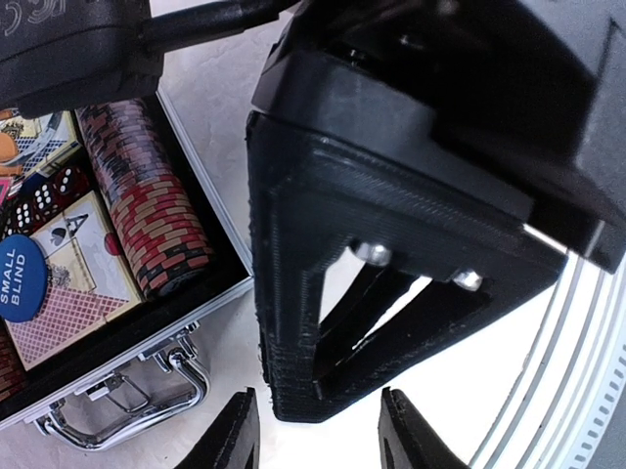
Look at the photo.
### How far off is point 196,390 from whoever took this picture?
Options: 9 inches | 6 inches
6 inches

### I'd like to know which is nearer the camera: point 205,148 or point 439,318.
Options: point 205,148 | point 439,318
point 439,318

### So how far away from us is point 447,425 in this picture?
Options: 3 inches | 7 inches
7 inches

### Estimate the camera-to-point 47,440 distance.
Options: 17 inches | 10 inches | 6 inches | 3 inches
6 inches

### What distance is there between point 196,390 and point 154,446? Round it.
2 inches.

